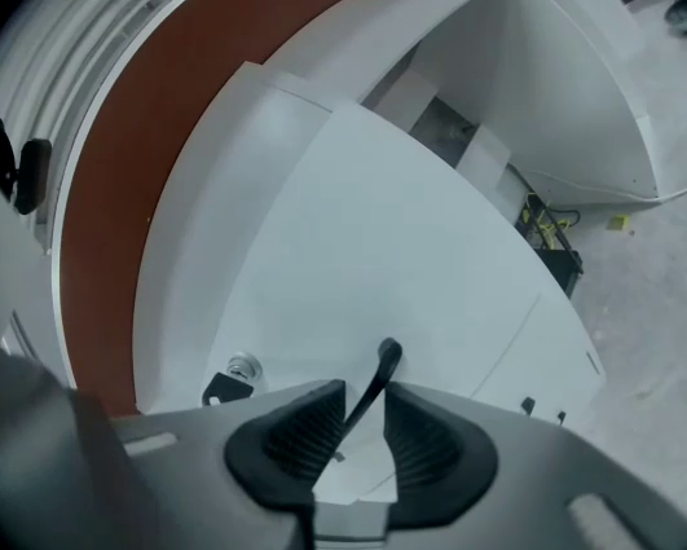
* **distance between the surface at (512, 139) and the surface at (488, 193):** 206 mm.
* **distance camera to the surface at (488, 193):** 501 mm.
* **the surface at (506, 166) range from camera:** 524 mm.
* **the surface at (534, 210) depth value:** 540 mm.
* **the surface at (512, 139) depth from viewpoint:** 416 mm.
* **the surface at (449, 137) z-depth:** 544 mm.
